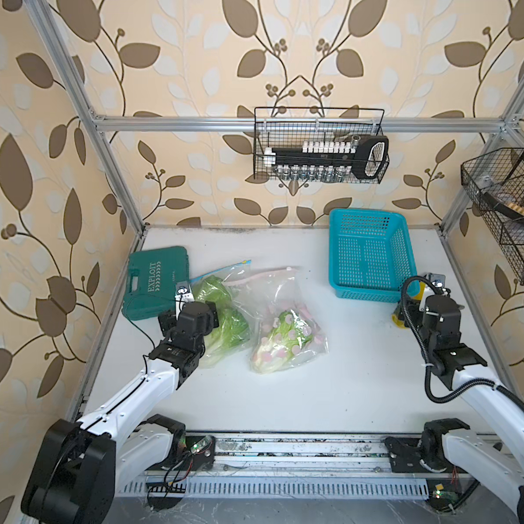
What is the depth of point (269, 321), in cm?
85.0
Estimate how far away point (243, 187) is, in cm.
112.5
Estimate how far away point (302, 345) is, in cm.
85.4
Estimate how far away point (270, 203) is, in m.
1.179
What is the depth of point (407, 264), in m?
1.006
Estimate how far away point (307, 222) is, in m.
1.259
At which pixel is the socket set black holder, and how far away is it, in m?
(366, 156), 0.849 m
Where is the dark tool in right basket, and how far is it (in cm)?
(488, 199), 77.3 cm
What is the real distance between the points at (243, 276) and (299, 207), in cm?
39.0
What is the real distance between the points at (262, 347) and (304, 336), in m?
0.115
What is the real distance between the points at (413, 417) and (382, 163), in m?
0.662
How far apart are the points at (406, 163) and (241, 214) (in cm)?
59.9
